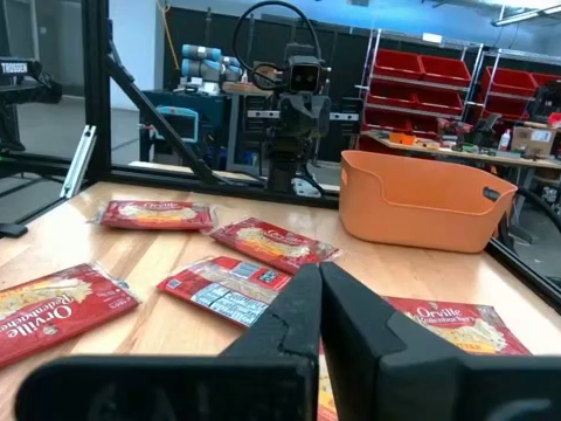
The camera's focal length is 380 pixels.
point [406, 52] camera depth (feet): 12.2
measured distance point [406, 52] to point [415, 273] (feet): 12.3
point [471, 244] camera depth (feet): 2.0
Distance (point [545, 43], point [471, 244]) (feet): 15.8
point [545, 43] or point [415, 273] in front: point [415, 273]
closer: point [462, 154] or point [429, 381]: point [429, 381]
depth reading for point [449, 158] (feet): 9.6
